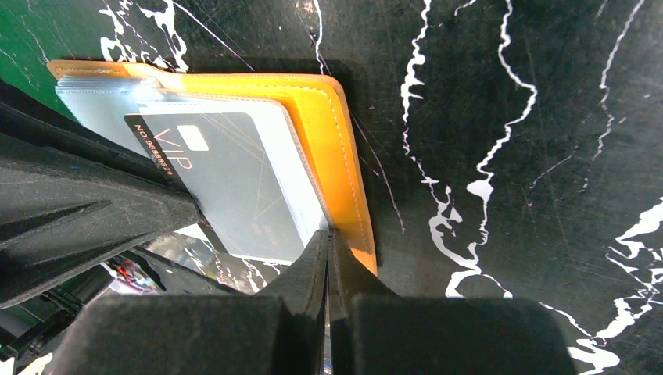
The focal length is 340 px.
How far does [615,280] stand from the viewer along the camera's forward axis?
10.0cm

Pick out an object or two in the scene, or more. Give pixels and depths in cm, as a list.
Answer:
- black credit card [227, 180]: 13.6 cm

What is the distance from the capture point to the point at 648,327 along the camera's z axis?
10.7 cm

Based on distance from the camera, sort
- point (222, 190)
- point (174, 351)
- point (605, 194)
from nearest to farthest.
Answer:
point (174, 351)
point (605, 194)
point (222, 190)

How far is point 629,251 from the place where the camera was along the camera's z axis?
0.298 feet

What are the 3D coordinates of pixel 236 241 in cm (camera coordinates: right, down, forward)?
(-4.8, 2.6, 17.2)

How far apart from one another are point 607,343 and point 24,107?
0.739ft

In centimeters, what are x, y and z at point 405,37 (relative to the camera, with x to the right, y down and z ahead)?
(1.7, -3.6, 7.9)

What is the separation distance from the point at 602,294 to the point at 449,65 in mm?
89

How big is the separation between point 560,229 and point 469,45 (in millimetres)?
60

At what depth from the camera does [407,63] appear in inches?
3.29

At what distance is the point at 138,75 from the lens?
134 millimetres

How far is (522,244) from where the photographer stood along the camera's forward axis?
107 millimetres

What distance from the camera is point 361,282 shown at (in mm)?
85

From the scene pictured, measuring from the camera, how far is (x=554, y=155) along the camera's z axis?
0.082 metres

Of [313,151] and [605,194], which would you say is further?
[313,151]

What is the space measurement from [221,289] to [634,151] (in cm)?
32.7

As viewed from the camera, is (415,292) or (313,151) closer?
(313,151)
